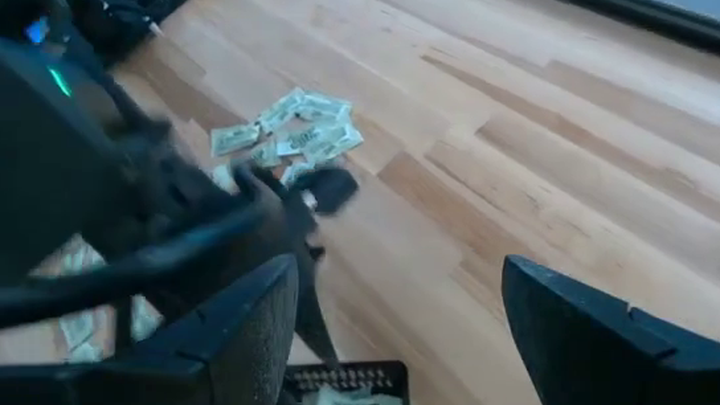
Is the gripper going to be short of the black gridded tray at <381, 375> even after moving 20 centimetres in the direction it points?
No
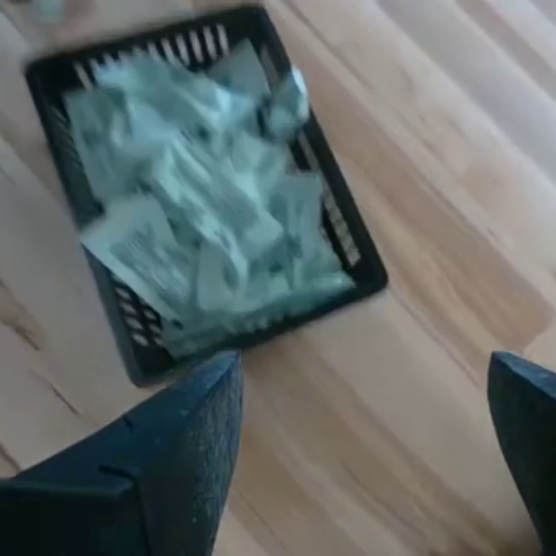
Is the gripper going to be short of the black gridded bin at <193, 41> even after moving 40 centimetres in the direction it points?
No
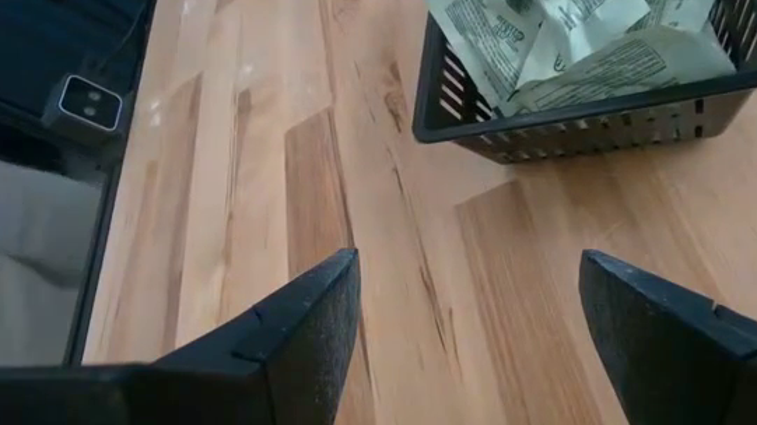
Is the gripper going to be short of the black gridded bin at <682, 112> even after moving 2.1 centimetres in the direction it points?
Yes
